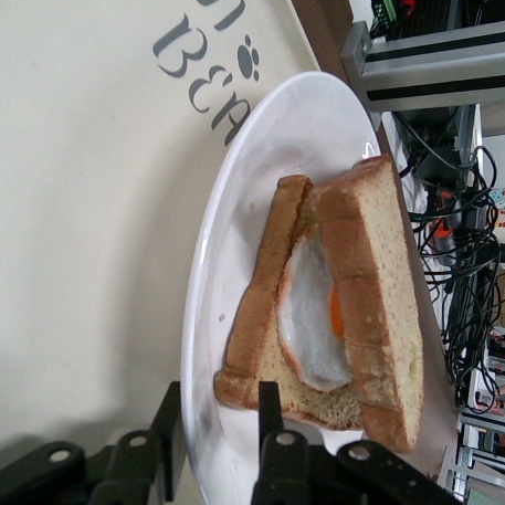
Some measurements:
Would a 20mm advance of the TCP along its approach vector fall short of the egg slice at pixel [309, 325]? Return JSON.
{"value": true}

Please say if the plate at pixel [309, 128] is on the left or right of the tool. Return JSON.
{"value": "right"}

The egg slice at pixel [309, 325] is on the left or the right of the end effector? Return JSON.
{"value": "right"}

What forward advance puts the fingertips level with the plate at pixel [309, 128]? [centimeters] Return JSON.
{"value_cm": 4.3}

